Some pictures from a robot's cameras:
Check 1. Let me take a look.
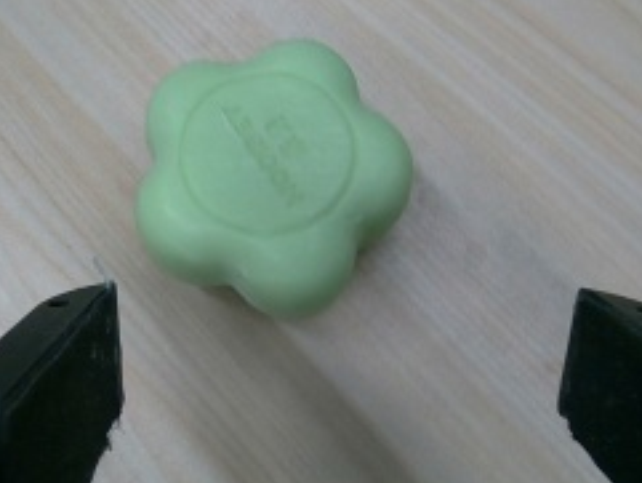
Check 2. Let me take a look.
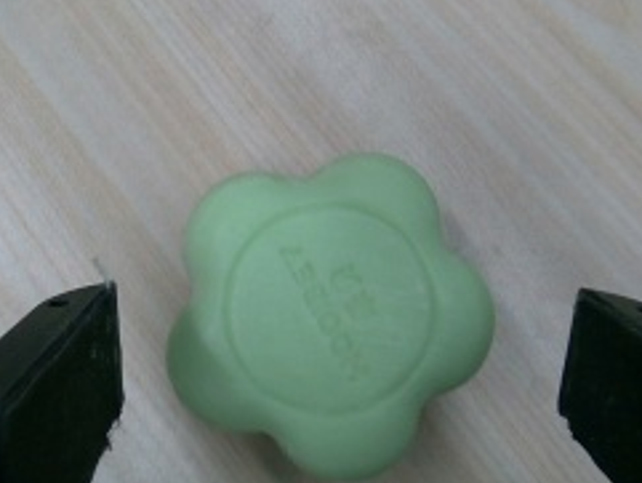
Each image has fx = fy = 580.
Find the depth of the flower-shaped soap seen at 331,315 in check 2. 10.6 cm
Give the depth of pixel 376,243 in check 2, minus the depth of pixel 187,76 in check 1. -2.5 cm
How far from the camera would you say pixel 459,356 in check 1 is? 15.4 cm
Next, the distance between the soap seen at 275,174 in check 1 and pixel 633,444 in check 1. 8.2 cm
